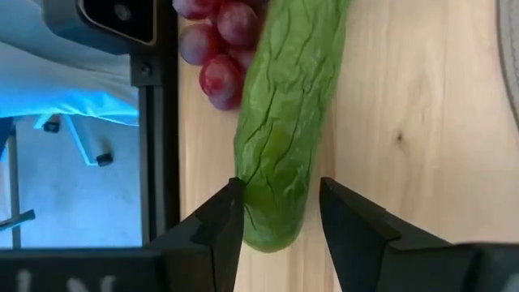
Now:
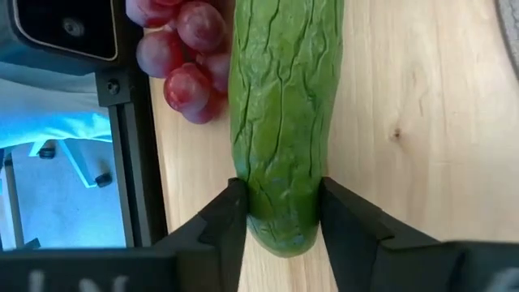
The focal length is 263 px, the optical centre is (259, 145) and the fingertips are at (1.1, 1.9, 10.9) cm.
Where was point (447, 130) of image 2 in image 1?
[444, 138]
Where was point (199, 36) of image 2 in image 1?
[236, 32]
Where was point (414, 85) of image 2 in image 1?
[419, 96]
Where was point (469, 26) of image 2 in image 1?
[472, 52]
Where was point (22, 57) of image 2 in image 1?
[78, 33]
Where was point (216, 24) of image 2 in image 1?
[252, 24]
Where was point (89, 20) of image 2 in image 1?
[135, 8]
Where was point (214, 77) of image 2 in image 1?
[242, 71]
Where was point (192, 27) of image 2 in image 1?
[231, 24]
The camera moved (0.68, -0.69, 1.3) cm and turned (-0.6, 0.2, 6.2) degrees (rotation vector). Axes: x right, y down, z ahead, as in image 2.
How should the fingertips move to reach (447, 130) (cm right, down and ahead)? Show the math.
Match in image 1: (444, 138)
Lens distortion: small
Corrected for the turn = (444, 138) rotated by (0.6, -0.2, -6.2) degrees = (441, 115)
Parallax in y = 115 - 130 = -15 px
Pixels from centre = 115 - 145 = -30 px
Depth = (focal length * move down - pixels from centre * move ahead) / parallax = (263 * (-0.69) - (-30) * 1.3) / (-15) = (-181.47 - (-39)) / (-15) = -142.47 / (-15) = 9.5 cm
Right of the camera = (x - centre x) * depth / focal length = (447 - 259) * 9.5 / 263 = 6.8 cm
Down from the camera = (y - centre y) * depth / focal length = (130 - 145) * 9.5 / 263 = -0.5 cm
Offset = (right, down, depth) - fingertips = (6.8, -0.5, 9.5) - (1.1, 1.9, 10.9) = (5.7, -2.4, -1.4) cm
If I closed now, would that point be between the fingertips? no
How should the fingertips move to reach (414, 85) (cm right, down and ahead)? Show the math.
Match in image 1: (419, 96)
Lens distortion: small
Corrected for the turn = (419, 96) rotated by (0.6, -0.2, -6.2) degrees = (412, 76)
Parallax in y = 76 - 85 = -9 px, too small to triangulate
Depth ~ 10.1 cm
Right of the camera = (x - centre x) * depth / focal length = (414 - 259) * 10.1 / 263 = 6.0 cm
Down from the camera = (y - centre y) * depth / focal length = (85 - 145) * 10.1 / 263 = -2.3 cm
Offset = (right, down, depth) - fingertips = (6.0, -2.3, 10.1) - (1.1, 1.9, 10.9) = (4.9, -4.2, -0.8) cm
If I closed now, would that point be between the fingertips? no
